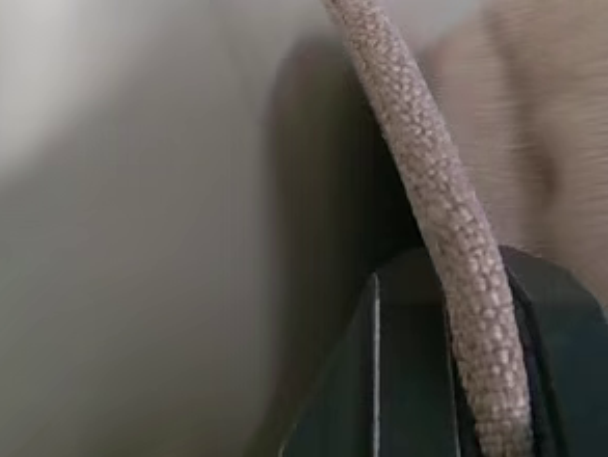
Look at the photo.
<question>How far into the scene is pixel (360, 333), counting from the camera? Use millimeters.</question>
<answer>69 millimeters or so.</answer>
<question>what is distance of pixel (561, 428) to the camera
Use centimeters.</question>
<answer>The depth is 6.0 centimeters.</answer>
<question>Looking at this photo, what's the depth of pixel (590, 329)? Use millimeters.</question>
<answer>Approximately 68 millimeters.</answer>
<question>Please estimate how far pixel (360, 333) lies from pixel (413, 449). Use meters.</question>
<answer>0.012 meters or so.</answer>
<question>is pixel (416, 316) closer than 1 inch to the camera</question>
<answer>no</answer>
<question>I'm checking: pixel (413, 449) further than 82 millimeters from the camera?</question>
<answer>no</answer>
